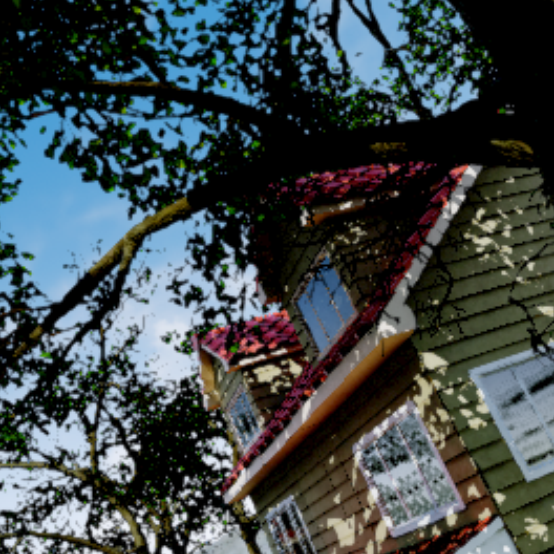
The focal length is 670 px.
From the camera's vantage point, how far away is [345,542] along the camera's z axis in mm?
10615

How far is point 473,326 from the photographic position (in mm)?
8291

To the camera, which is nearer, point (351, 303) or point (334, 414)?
point (351, 303)

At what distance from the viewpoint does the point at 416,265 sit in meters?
8.18

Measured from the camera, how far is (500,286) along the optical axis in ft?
28.7

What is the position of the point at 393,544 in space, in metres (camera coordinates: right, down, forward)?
(1.65, 3.83, 9.22)

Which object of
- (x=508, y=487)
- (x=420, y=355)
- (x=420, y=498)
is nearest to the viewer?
(x=508, y=487)

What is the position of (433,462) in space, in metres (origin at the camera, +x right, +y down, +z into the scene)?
(1.90, 2.31, 8.08)

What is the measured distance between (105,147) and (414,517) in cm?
656

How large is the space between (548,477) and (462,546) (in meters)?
1.43

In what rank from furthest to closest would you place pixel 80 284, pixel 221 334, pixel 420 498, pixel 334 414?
pixel 221 334 > pixel 334 414 > pixel 420 498 > pixel 80 284

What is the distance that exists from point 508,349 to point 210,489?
28403 millimetres

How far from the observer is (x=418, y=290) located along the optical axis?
329 inches

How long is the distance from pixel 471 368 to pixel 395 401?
106 centimetres

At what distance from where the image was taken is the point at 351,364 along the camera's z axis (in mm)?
8255

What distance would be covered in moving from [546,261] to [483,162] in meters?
6.11

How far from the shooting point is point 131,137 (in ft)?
32.6

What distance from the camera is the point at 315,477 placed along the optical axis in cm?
1109

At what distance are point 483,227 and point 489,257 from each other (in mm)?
453

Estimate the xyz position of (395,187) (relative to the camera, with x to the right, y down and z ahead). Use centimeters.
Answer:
(162, -116, 955)

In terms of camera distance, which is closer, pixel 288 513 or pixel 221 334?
pixel 288 513

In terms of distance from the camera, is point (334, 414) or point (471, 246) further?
point (334, 414)

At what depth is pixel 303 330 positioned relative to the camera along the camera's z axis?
34.0 ft
